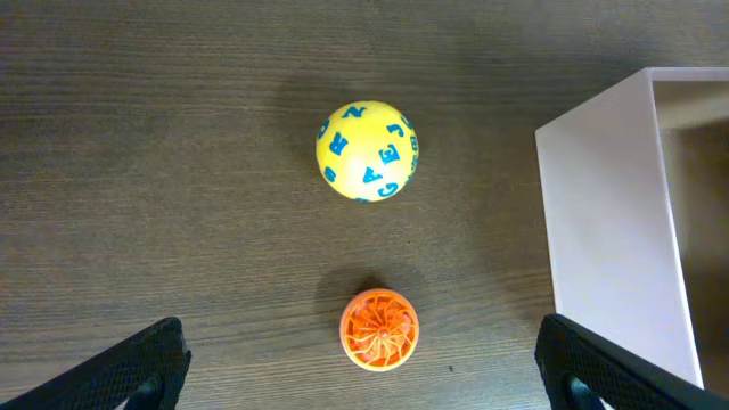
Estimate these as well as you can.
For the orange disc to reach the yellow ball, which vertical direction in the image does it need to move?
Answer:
Up
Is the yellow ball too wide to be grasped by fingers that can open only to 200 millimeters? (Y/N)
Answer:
N
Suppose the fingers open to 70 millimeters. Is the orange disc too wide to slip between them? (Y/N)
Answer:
N
